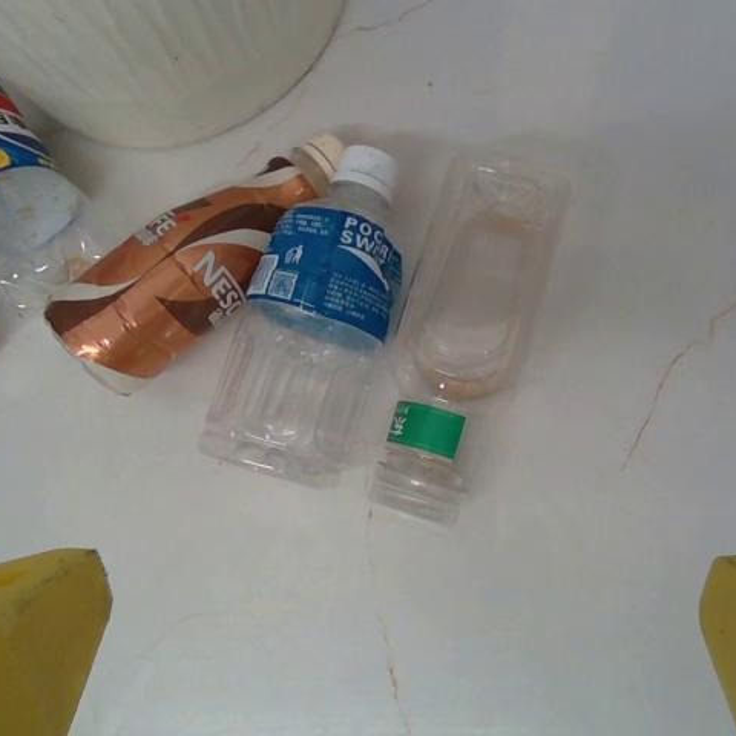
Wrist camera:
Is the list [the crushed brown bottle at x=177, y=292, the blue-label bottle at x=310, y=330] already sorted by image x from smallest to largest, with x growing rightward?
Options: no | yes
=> yes
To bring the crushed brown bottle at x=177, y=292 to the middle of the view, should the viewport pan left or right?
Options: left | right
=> left
